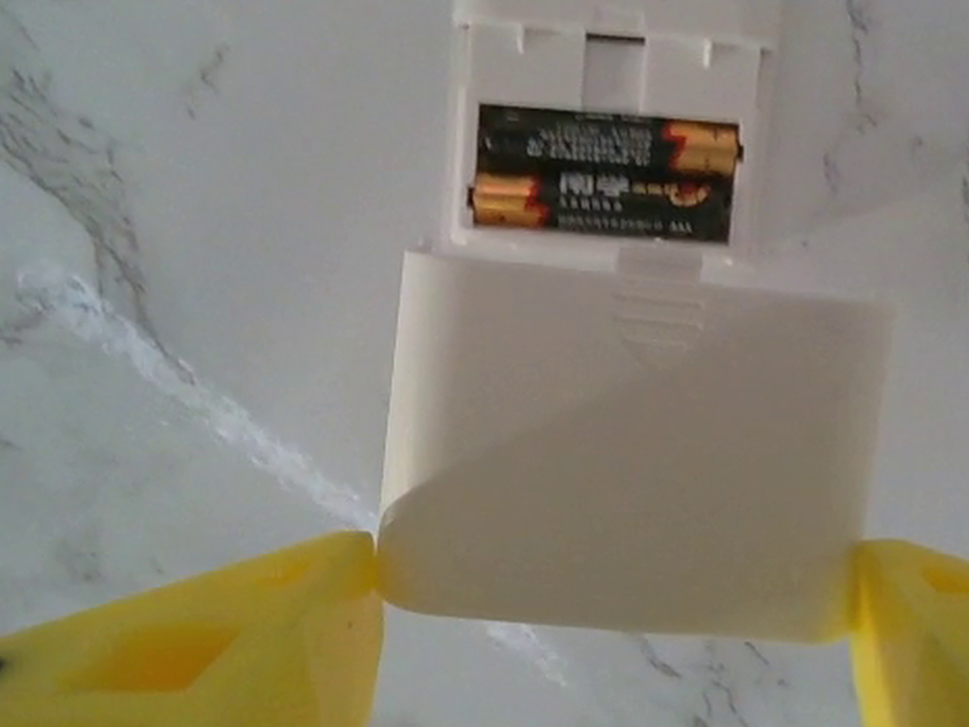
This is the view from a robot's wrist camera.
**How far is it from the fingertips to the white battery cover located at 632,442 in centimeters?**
1.5

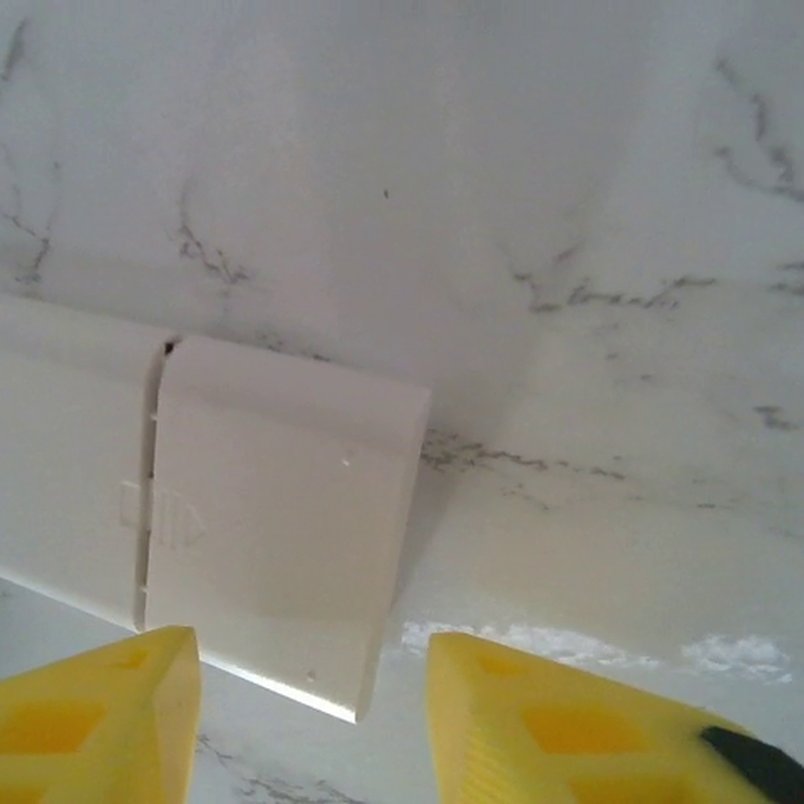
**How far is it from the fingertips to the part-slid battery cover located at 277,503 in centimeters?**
2.3

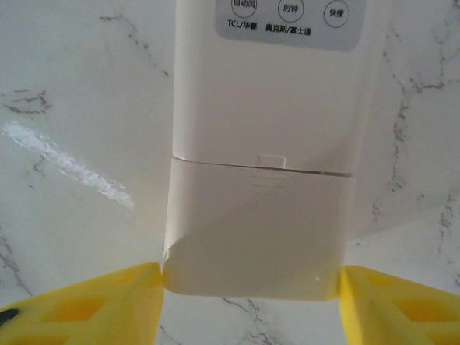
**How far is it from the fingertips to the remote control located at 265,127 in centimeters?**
4.7

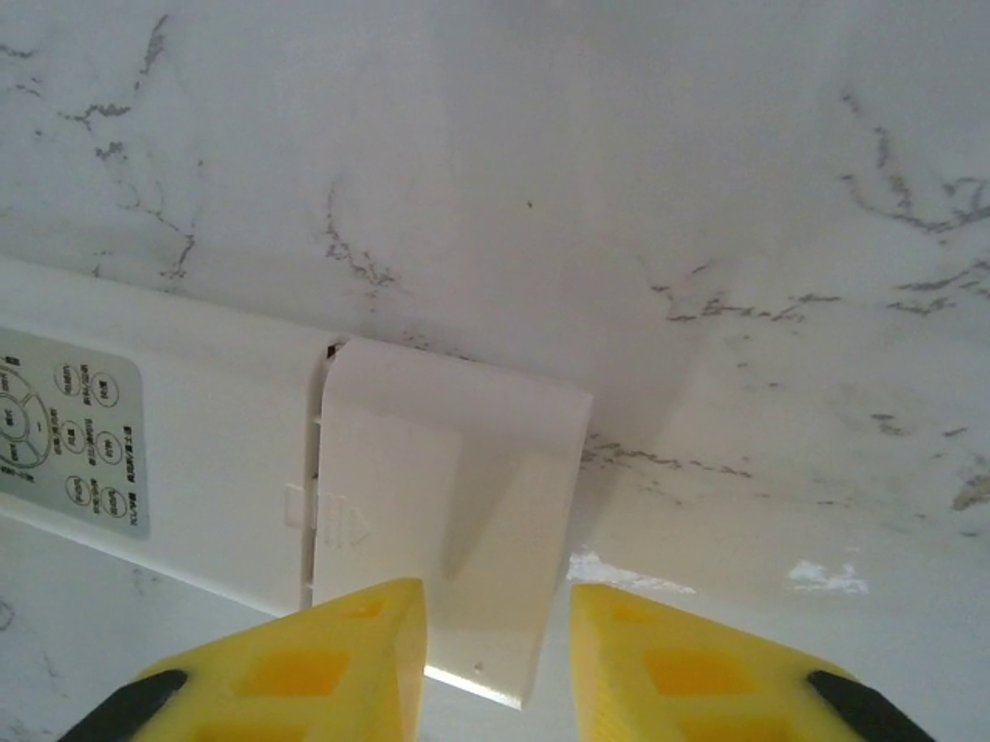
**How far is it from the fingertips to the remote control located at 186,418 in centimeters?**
6.0

